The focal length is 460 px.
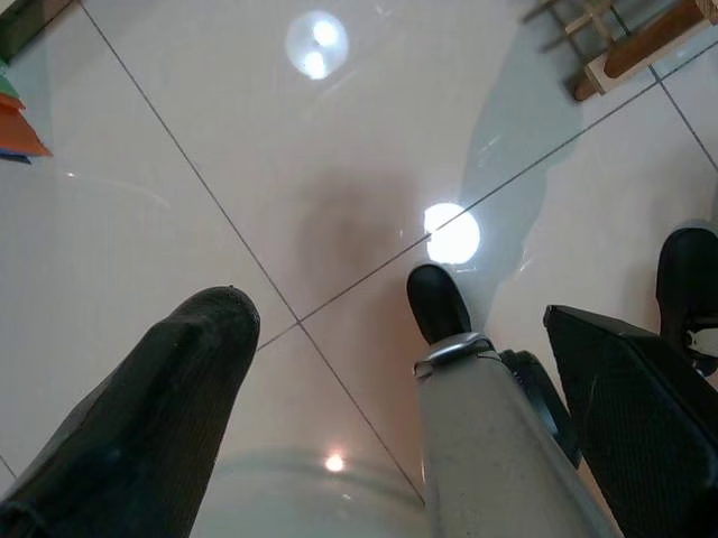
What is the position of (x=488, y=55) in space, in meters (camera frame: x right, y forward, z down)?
(0.161, 0.587, -0.286)

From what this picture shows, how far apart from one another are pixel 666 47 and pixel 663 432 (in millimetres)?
483

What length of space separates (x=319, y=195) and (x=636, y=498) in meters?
0.600

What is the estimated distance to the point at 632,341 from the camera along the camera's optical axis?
0.244ft

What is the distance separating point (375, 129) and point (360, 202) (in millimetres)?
101

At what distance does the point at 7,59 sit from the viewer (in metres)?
0.659

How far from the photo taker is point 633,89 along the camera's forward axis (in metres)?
0.577

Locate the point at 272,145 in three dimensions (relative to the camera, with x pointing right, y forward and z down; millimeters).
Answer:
(-131, 637, -182)

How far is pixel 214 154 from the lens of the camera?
2.128 feet

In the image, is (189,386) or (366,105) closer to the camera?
(189,386)

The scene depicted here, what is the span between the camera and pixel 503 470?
17.4 centimetres

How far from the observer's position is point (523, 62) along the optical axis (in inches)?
22.97

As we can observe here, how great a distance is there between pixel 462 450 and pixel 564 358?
117mm

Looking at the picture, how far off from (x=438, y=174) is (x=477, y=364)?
1.304ft

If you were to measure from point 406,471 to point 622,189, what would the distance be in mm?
513

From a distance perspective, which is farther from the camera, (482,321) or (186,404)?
(482,321)

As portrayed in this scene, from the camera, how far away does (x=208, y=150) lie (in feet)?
2.128

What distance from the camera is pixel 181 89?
63.7 cm

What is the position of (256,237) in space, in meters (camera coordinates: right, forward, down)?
(-0.158, 0.663, -0.055)

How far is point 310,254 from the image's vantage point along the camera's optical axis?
658mm

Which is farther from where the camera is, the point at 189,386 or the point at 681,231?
the point at 681,231
